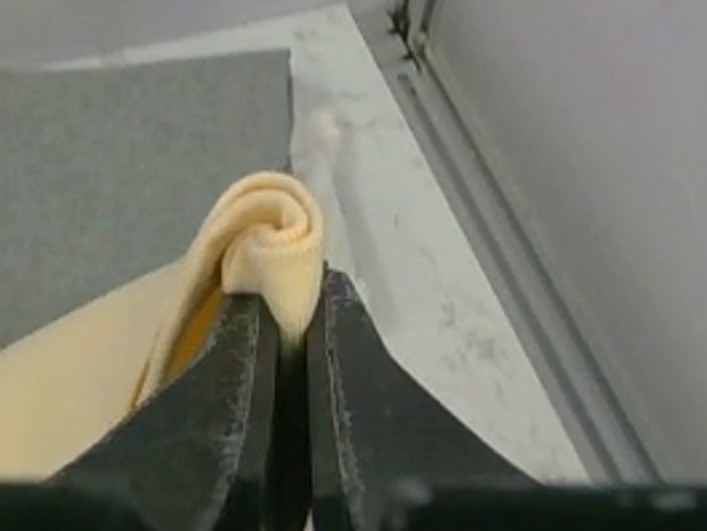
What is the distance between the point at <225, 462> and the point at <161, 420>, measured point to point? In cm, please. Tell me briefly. Best guess: 1.2 centimeters.
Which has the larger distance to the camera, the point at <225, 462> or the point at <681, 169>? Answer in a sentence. It would be the point at <681, 169>.
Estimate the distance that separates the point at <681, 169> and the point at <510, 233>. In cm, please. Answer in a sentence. They're about 18.2 centimeters apart.
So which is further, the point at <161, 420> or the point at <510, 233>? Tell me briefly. Looks like the point at <510, 233>.
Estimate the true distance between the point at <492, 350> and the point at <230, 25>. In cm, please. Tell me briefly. Just about 33.0 centimeters.
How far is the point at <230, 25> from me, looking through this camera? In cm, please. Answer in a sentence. It's roughly 81.5 centimeters from the lens.
